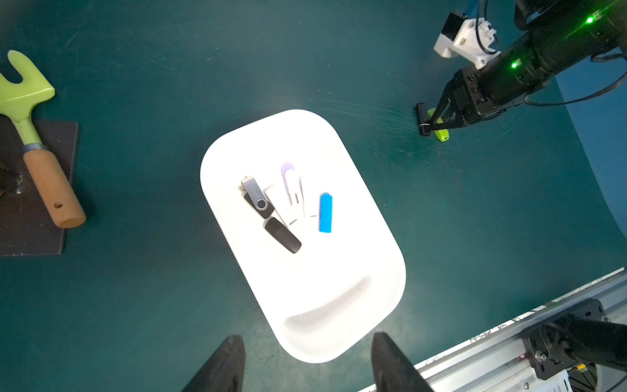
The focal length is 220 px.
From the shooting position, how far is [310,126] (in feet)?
0.918

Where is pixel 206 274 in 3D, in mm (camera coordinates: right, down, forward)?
(-123, 76, 258)

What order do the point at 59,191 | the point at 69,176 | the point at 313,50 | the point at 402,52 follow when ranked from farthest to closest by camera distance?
the point at 402,52, the point at 313,50, the point at 69,176, the point at 59,191

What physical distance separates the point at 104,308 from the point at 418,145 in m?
0.462

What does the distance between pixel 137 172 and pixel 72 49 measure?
16.3 centimetres

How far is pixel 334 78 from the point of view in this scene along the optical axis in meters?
0.349

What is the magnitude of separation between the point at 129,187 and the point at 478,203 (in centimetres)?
51.6

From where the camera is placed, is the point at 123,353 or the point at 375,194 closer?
the point at 123,353

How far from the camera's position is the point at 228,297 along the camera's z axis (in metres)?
0.259

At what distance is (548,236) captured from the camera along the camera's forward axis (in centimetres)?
40.4

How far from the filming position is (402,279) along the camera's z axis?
0.795ft

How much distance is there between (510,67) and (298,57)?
0.273 m

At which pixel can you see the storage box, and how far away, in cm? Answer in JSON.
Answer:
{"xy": [321, 305], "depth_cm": 28.1}

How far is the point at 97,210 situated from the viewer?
0.242m

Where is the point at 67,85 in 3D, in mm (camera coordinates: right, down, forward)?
(-285, -131, 257)

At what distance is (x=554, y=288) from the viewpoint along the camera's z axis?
0.387 meters

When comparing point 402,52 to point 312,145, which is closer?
point 312,145

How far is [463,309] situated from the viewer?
1.101ft
